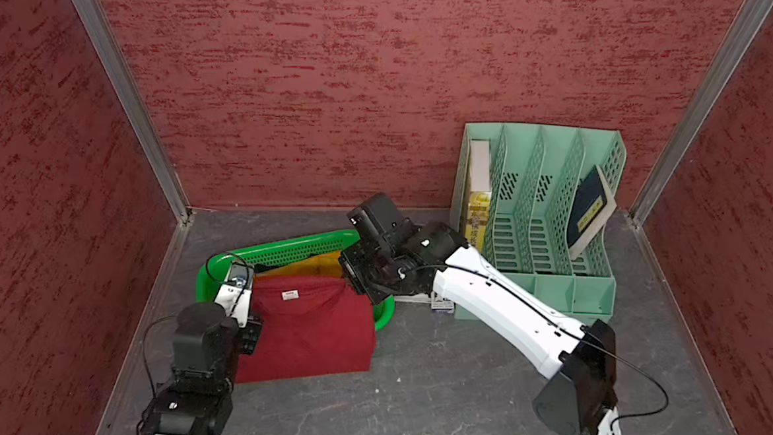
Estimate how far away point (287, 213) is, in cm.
123.1
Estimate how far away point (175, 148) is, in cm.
112.9
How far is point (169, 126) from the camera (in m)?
1.08
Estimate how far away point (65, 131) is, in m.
0.83
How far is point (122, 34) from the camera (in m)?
0.92
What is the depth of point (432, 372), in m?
0.95
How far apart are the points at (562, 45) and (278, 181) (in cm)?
71.0
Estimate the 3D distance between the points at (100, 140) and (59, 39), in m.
0.18
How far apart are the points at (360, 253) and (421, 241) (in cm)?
17.4
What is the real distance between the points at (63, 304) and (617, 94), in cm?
114.2
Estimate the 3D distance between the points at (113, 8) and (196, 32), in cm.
14.8
